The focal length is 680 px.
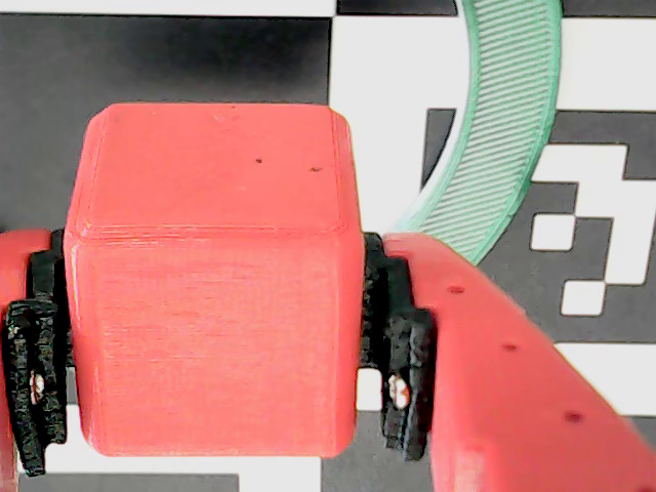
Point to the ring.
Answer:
[502, 122]

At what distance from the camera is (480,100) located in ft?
0.238

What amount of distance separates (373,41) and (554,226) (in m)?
0.030

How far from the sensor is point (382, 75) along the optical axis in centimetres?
7.2

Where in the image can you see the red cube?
(210, 277)

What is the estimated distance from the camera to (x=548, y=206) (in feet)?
0.255

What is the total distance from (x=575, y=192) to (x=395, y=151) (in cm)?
2.2

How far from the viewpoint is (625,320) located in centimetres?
8.4

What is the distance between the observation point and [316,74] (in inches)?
2.81

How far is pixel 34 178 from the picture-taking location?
0.076 meters

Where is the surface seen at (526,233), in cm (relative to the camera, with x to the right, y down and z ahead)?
(2.1, -0.1, 7.9)

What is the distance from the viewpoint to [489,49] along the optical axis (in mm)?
70

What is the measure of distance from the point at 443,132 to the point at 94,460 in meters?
0.067

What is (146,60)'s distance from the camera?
0.070 metres

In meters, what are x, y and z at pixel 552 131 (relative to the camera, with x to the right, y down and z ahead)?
(0.022, -0.012, 0.074)

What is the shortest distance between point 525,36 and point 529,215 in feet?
0.068
